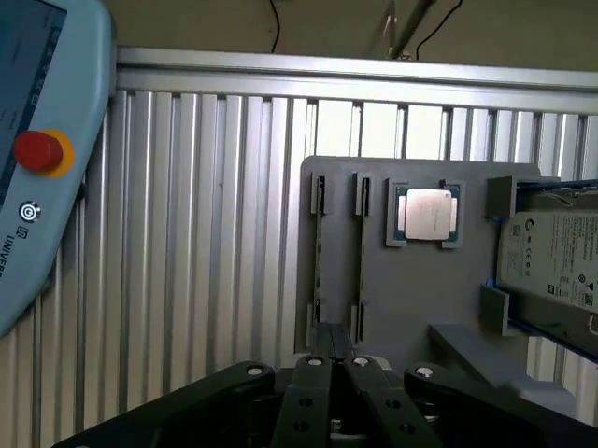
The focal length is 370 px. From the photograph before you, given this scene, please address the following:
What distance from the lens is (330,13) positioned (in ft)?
3.735

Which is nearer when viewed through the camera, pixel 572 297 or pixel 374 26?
pixel 572 297

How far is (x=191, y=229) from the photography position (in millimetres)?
327

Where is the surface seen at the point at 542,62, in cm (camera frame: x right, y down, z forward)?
(76.4, -52.1, 113.8)

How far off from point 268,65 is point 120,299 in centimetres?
24.5

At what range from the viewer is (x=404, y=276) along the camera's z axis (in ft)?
1.051

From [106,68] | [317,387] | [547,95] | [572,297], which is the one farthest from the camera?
[547,95]

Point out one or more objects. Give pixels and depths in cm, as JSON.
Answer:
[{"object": "silver hard drive", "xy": [561, 261], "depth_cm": 24.0}, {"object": "pale blue control tablet", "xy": [41, 159], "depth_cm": 26.2}, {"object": "ram", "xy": [319, 257], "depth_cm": 31.7}, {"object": "grey holder", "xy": [420, 299], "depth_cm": 32.1}, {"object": "worktop", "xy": [206, 233], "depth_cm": 32.7}]

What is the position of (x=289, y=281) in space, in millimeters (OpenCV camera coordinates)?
(-8, 47, 327)

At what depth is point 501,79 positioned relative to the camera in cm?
31.8

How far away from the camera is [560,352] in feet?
1.089

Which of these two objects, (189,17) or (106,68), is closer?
(106,68)

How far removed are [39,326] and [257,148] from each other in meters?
0.257

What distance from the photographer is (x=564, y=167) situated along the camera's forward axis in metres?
0.324

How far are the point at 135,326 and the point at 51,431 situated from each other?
0.414ft

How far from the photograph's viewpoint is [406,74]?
1.043ft

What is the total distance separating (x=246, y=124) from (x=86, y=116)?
125 millimetres

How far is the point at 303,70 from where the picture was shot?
1.043ft
